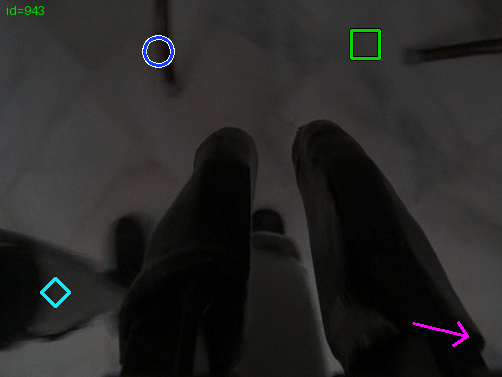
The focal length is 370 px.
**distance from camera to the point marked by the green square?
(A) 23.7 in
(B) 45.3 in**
(A) 23.7 in

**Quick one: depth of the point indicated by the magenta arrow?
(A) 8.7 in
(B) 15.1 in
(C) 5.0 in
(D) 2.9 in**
(D) 2.9 in

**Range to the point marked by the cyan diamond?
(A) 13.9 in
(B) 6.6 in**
(A) 13.9 in

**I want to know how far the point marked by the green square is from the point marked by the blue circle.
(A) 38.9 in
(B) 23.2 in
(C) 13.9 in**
(C) 13.9 in

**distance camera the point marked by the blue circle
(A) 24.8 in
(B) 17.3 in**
(A) 24.8 in

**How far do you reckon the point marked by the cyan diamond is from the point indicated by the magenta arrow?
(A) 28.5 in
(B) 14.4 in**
(B) 14.4 in

